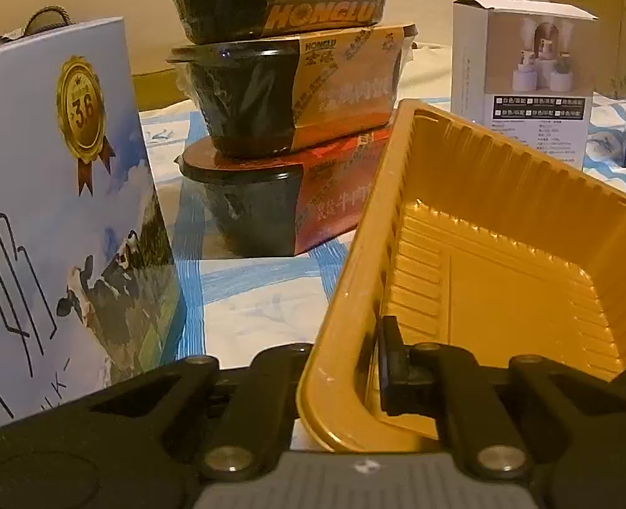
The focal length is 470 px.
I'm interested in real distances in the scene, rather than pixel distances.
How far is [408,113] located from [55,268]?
0.22 metres

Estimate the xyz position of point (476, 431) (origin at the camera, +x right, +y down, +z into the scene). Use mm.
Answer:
(25, 29, 67)

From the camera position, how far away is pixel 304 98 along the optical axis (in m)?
0.31

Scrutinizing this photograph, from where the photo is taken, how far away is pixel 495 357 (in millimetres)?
218

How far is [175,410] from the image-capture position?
0.07m

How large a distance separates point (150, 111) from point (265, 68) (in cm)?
55.9

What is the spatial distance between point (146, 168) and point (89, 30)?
0.09 meters

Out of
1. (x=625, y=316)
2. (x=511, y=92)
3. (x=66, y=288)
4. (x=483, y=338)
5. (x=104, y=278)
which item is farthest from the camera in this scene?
(x=511, y=92)

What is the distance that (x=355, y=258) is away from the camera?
0.492 ft

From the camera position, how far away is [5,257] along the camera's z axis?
0.12 m

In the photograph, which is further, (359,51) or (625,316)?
(359,51)

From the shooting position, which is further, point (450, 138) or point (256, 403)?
point (450, 138)

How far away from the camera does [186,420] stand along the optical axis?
0.08 m

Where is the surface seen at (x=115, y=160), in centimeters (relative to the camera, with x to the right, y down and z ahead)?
(-10.1, -4.5, 21.6)

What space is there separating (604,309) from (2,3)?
4.544 ft

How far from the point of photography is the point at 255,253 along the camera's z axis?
0.36 m

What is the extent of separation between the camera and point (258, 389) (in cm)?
8.8

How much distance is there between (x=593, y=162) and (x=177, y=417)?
0.56 metres

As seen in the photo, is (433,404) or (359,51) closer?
(433,404)

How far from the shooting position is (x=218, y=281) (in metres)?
0.34

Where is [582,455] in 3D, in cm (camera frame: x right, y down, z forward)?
(3.7, 3.0, 5.4)

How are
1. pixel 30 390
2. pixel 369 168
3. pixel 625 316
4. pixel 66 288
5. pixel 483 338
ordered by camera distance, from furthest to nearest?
pixel 369 168 → pixel 625 316 → pixel 483 338 → pixel 66 288 → pixel 30 390

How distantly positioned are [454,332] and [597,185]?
0.17m
